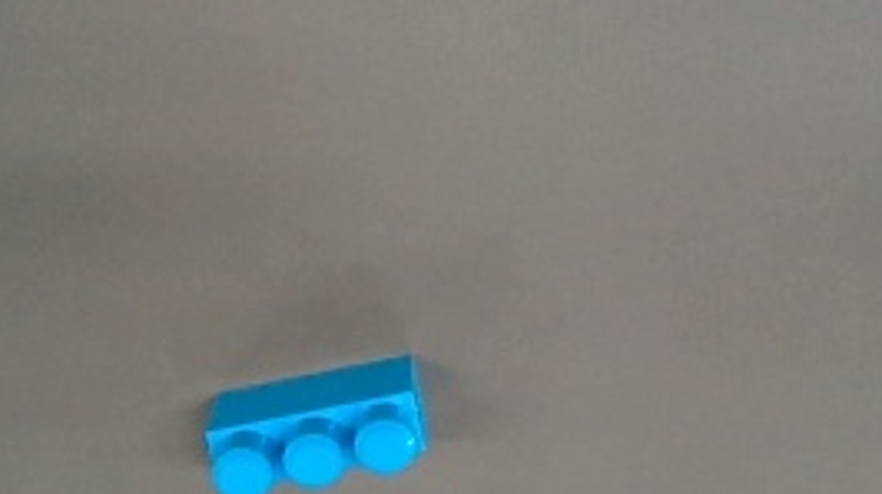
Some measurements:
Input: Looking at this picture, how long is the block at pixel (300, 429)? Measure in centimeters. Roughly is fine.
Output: 9 cm
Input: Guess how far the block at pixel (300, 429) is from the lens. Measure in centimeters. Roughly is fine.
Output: 56 cm
